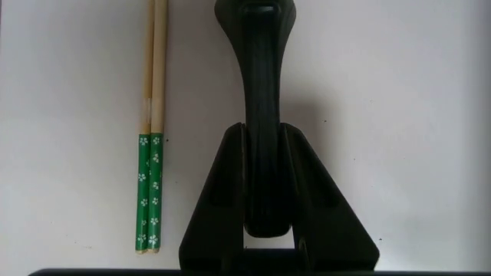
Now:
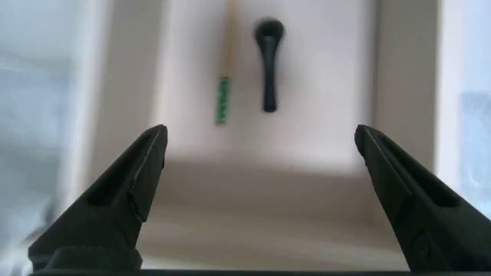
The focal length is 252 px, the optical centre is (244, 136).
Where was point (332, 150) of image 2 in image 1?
out of view
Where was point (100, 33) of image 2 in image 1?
out of view
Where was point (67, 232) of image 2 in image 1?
on the gripper
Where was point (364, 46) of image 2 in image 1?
[473, 36]
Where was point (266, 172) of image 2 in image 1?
out of view
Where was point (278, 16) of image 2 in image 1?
out of view
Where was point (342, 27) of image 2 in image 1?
out of view
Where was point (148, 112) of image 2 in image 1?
out of view
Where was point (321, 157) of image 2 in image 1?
out of view
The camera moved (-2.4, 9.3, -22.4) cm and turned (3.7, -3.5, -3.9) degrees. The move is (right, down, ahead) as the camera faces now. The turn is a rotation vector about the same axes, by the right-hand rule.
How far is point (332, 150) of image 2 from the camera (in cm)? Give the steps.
Same point in image 1: out of view, so can't triangulate
Estimated depth ≈ 36.7 cm
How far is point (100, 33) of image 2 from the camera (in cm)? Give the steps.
Same point in image 1: out of view, so can't triangulate
Estimated depth ≈ 26.7 cm
